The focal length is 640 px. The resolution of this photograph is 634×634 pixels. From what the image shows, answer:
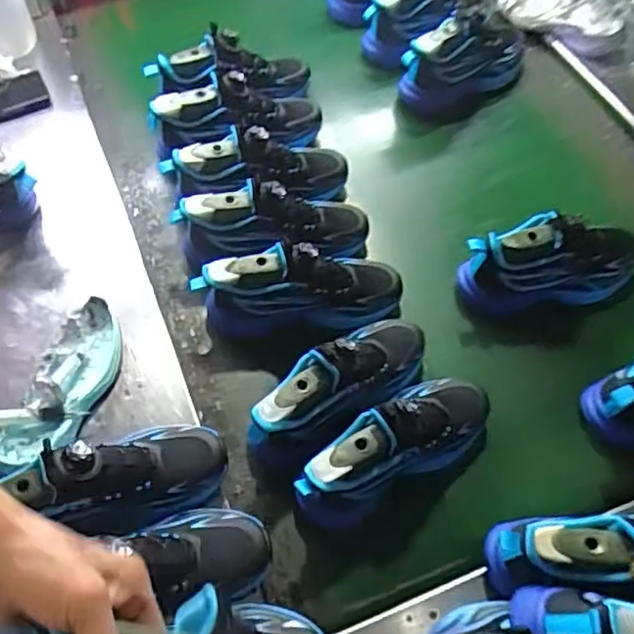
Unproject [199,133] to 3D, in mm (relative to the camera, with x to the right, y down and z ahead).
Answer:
(-166, -259, 891)

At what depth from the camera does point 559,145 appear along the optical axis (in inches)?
37.99

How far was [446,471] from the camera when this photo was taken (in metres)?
0.760

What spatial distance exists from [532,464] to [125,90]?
86.4 centimetres

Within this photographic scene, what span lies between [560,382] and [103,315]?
572mm

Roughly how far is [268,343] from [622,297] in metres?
0.484

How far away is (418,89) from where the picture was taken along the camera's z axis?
0.999 meters

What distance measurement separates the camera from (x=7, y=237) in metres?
0.849

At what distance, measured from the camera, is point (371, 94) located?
1.053 meters

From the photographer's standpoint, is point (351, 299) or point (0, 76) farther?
point (0, 76)

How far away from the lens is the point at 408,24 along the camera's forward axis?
1.032 meters

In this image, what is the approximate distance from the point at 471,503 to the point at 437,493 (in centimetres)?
8.1

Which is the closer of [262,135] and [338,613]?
[338,613]

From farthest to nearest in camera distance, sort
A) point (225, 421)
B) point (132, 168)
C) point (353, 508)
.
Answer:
point (132, 168) → point (225, 421) → point (353, 508)

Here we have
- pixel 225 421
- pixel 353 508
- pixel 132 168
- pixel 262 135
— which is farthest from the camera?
pixel 132 168

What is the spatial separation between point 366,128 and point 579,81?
0.339 m

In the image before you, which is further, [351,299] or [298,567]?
[351,299]

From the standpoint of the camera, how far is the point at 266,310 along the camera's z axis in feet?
2.625

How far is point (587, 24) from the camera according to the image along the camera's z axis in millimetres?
1069

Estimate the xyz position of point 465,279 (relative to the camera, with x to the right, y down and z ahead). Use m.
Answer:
(0.192, -0.049, 0.855)

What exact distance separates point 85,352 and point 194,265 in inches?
7.57

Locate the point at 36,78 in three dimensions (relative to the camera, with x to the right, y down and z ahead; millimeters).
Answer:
(-465, -396, 1025)

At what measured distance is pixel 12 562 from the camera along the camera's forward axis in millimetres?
336
